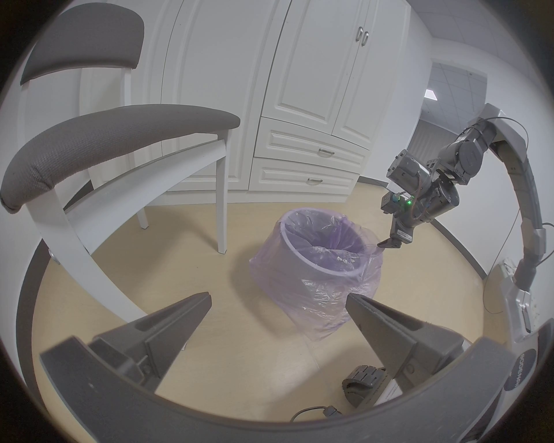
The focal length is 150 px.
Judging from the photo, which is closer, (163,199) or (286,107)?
(286,107)

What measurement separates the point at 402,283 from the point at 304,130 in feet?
2.943

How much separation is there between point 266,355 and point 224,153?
1.648ft

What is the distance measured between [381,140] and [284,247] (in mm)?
2123

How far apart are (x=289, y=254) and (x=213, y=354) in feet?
1.030

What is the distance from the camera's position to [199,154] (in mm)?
214

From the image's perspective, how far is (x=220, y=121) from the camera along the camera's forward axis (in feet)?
0.661

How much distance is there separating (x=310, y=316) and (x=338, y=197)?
0.962m

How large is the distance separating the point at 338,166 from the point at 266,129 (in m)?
0.519

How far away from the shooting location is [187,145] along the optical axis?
20.44 inches

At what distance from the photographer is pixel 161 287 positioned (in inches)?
14.12

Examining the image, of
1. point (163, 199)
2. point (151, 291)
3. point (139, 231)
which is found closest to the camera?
point (151, 291)

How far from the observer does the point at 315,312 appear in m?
0.272

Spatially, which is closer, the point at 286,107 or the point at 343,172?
the point at 286,107

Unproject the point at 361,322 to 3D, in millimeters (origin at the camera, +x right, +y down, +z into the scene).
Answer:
(50, 59, 71)

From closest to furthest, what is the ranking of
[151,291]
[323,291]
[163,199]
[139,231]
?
[323,291] < [151,291] < [139,231] < [163,199]

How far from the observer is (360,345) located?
340mm

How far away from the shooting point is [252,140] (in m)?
0.608

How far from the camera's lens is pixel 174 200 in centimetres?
65.0

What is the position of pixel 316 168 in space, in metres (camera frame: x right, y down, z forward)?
(0.234, -0.313, 0.827)

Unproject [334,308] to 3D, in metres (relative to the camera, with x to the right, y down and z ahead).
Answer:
(0.116, 0.173, 0.263)

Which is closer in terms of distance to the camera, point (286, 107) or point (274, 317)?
point (274, 317)

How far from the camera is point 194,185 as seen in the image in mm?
643
